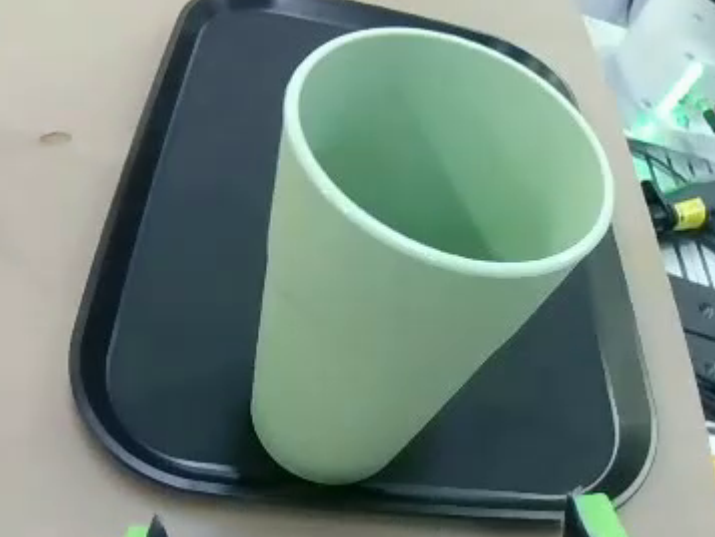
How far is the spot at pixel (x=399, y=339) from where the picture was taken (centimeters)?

17.2 centimeters

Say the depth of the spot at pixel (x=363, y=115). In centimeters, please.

21.4 centimeters

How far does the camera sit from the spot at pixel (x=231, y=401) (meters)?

0.291 meters

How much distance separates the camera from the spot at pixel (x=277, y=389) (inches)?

9.3 inches

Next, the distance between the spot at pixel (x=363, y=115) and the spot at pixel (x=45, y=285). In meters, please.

0.175 meters

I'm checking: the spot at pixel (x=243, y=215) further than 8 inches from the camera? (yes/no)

yes

